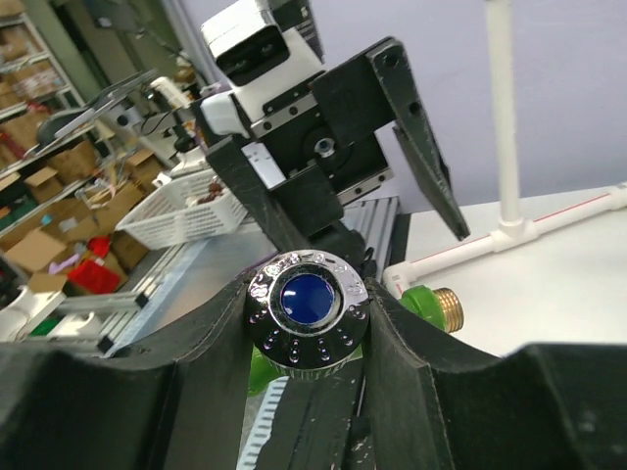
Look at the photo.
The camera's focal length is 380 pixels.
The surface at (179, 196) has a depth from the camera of 119 centimetres.
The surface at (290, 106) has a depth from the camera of 25 centimetres.
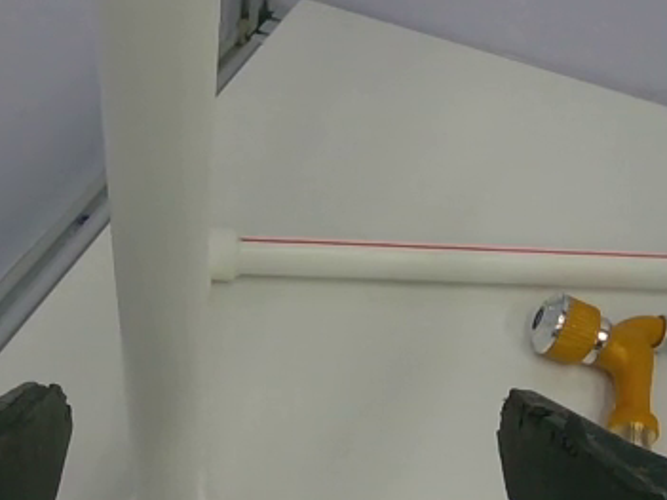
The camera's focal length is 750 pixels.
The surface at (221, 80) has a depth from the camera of 64 centimetres.
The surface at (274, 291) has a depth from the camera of 46 centimetres.
